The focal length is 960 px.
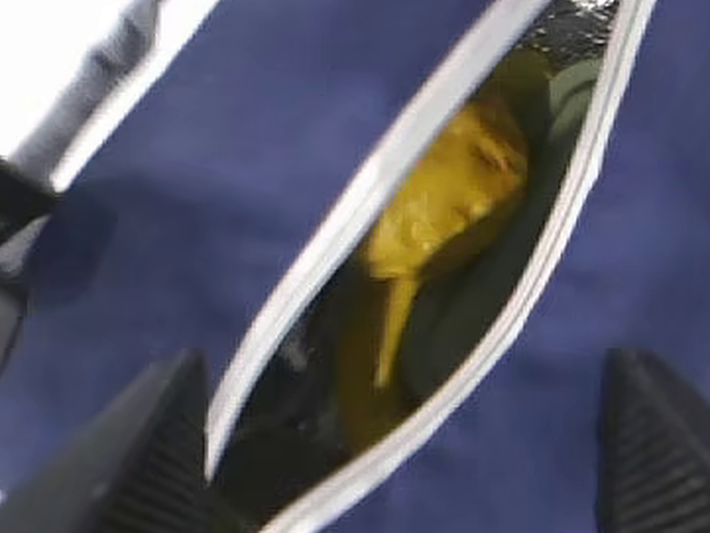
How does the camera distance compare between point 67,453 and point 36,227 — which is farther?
point 36,227

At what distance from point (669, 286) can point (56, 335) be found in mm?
134

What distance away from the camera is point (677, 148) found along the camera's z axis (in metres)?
0.18

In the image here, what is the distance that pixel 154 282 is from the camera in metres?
0.22

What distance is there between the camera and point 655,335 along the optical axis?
0.18m

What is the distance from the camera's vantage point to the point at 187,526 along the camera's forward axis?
0.372ft

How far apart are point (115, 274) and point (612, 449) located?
140mm

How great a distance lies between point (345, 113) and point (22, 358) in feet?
0.30

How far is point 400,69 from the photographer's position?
0.20 metres

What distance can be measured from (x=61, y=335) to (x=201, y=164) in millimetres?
50

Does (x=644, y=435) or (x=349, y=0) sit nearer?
(x=644, y=435)

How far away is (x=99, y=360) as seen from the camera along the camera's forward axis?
0.716 feet

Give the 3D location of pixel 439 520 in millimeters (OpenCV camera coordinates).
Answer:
(17, 52, 201)

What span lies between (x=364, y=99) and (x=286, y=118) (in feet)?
0.06

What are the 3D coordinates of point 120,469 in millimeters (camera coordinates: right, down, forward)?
(-22, 19, 92)

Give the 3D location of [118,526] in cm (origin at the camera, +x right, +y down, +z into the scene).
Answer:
(-2.1, 2.3, 9.0)

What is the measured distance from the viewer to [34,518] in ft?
0.28

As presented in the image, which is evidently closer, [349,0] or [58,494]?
[58,494]

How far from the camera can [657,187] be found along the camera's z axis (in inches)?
7.25

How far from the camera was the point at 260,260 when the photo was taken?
20.9cm
